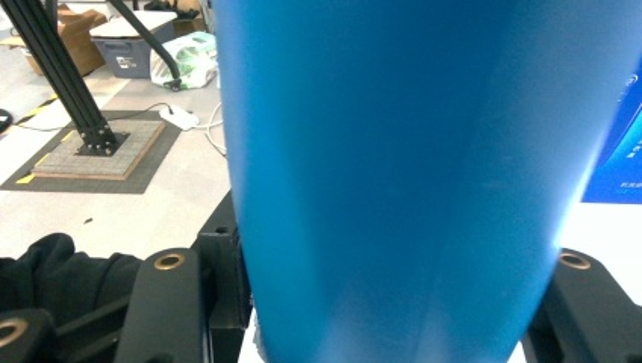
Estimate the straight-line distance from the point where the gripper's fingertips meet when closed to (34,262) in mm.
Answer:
416

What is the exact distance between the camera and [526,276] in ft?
0.181

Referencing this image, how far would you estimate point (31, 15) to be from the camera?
1.143 meters

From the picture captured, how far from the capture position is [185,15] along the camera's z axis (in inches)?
93.79

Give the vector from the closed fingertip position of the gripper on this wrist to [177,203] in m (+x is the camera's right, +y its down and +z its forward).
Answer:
(-0.558, 0.080, 1.153)

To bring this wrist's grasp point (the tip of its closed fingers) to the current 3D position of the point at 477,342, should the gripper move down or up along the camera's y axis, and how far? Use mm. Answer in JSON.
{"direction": "down", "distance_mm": 23}

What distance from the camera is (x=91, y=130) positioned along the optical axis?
145.9 centimetres

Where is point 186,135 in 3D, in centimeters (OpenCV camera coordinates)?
(-65.7, -22.5, 161.8)

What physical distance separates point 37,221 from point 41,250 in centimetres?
111.9

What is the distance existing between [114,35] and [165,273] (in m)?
2.440

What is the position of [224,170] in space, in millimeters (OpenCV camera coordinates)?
(-411, -47, 1416)

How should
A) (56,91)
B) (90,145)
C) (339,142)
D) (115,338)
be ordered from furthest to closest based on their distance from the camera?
(90,145) → (56,91) → (115,338) → (339,142)

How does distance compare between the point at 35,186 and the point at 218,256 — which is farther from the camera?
the point at 35,186

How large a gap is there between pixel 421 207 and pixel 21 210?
168.3 centimetres

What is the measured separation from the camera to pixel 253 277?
6.5 centimetres

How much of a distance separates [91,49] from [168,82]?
0.687 m

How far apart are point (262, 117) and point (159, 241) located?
1229 mm

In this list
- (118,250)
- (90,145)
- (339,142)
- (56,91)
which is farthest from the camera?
(90,145)

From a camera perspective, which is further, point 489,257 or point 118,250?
point 118,250

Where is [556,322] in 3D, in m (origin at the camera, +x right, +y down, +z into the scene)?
(0.045, 0.027, 0.062)

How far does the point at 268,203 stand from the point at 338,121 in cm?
1.8

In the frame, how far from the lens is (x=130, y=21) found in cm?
175.8

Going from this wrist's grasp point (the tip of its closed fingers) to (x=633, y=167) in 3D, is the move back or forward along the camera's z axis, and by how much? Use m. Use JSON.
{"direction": "forward", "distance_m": 0.179}

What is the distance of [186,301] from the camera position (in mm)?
63

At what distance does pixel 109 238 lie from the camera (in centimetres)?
114.0

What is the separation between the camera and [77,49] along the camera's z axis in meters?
2.112

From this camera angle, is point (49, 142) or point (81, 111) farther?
point (49, 142)
